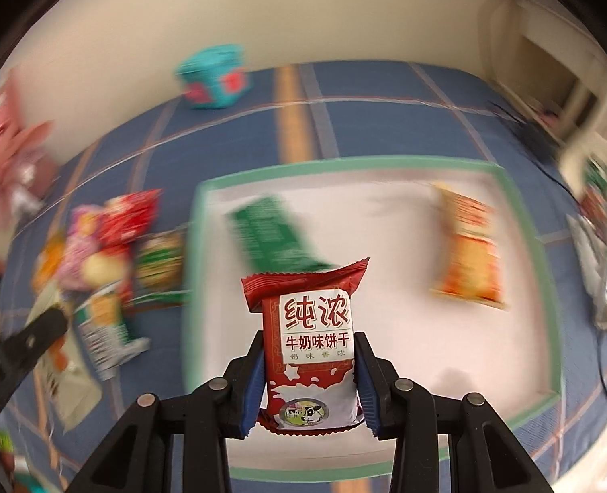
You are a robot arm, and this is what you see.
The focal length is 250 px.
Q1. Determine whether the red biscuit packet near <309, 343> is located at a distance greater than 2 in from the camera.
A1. yes

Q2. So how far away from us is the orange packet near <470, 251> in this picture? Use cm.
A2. 14.1 cm

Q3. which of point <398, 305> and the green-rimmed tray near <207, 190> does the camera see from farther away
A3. the green-rimmed tray near <207, 190>

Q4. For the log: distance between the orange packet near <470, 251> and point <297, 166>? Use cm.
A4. 15.3 cm

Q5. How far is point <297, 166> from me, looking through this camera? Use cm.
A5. 20.6 cm

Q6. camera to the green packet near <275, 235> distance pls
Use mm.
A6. 174 mm

